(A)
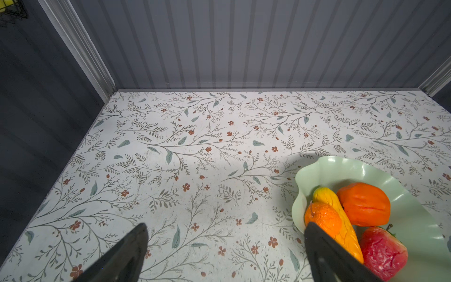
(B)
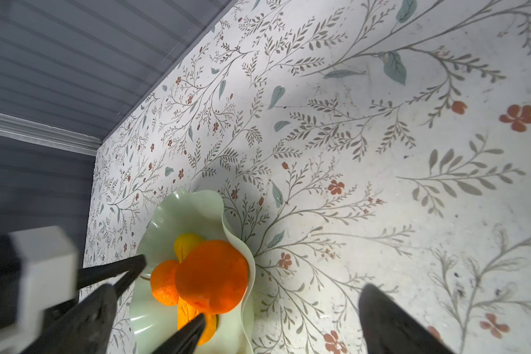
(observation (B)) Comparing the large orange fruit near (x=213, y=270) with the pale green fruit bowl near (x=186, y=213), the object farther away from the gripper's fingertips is the pale green fruit bowl.
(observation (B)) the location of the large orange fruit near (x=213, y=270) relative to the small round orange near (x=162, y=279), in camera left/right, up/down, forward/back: 7.1 cm right, 3.8 cm up and 6.4 cm back
